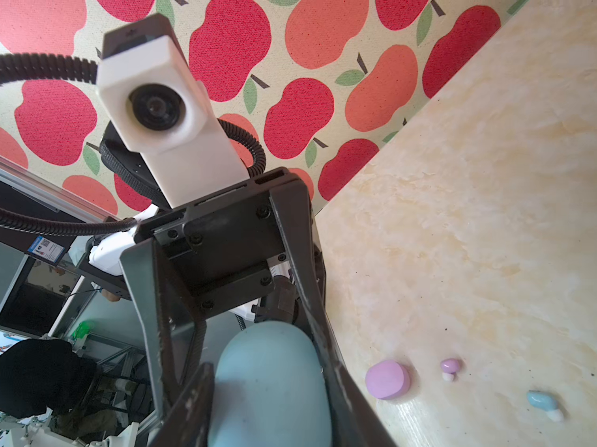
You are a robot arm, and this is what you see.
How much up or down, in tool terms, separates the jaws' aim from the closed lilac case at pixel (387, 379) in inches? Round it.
Down: 10 inches.

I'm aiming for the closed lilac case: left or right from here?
Right.

